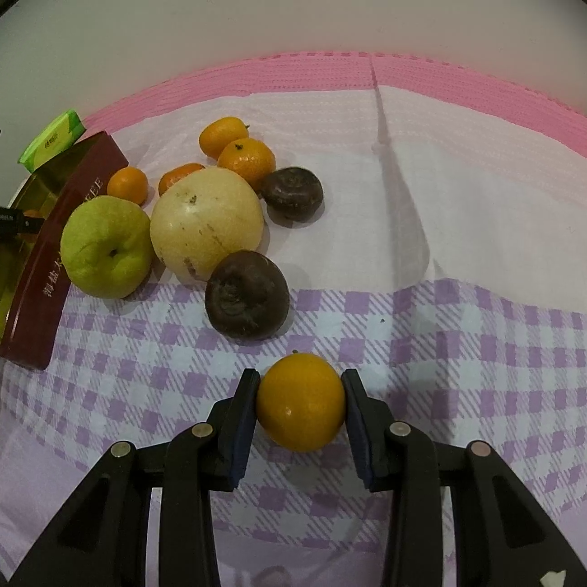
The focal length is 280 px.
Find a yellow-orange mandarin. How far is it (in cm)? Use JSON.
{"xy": [300, 402], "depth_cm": 9.4}
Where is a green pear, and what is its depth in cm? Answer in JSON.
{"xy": [107, 246], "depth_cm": 12.0}
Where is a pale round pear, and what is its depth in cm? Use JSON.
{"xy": [207, 222], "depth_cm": 11.9}
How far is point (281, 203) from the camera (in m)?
0.144
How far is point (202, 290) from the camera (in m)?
0.151
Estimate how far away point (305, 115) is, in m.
0.210
